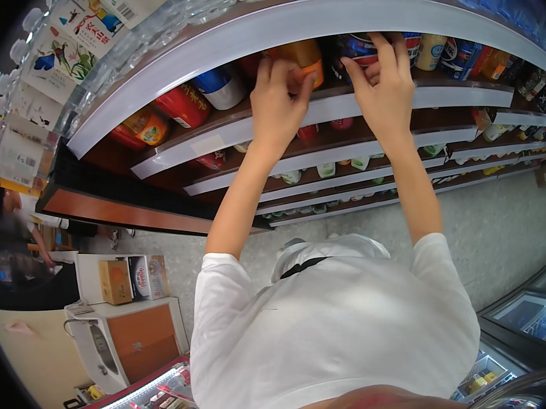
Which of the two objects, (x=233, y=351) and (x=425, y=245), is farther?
(x=425, y=245)

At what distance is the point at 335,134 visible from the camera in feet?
1.54

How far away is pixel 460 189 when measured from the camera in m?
1.00

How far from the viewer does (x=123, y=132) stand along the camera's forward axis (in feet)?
1.03

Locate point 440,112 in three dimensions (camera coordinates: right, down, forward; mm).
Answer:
(436, -243, 382)

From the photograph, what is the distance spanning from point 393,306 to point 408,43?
362 millimetres

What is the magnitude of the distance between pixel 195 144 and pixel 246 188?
0.487ft

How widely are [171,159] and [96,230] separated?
2070 millimetres

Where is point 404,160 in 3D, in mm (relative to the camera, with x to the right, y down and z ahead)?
(165, -55, 224)

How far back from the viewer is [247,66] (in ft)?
0.91

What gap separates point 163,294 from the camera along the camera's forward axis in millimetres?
1508

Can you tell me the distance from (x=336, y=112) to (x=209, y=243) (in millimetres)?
299

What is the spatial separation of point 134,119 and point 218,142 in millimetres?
165

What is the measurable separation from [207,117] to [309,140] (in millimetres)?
258

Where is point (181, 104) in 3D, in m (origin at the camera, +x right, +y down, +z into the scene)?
(-0.146, -0.156, 0.282)

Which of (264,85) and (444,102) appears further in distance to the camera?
(444,102)

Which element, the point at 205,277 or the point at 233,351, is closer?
the point at 233,351

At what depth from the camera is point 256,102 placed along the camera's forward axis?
24.2cm

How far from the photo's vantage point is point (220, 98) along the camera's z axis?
0.31 m

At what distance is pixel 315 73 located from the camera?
240mm

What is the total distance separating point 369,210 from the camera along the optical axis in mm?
1329
